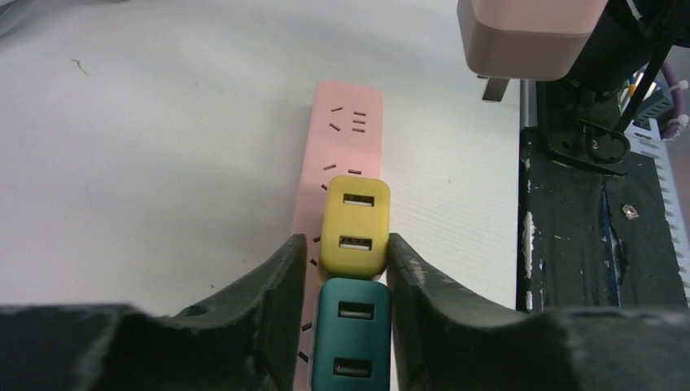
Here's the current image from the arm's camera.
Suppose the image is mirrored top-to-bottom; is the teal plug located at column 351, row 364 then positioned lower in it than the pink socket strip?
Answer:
No
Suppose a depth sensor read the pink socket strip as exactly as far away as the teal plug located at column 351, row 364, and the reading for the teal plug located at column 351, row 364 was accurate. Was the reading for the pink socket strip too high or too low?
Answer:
Too low
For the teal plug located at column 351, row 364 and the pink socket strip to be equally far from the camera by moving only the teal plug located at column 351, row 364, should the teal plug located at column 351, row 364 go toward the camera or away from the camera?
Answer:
Away from the camera
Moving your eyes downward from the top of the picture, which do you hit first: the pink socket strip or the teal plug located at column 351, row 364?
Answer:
The pink socket strip
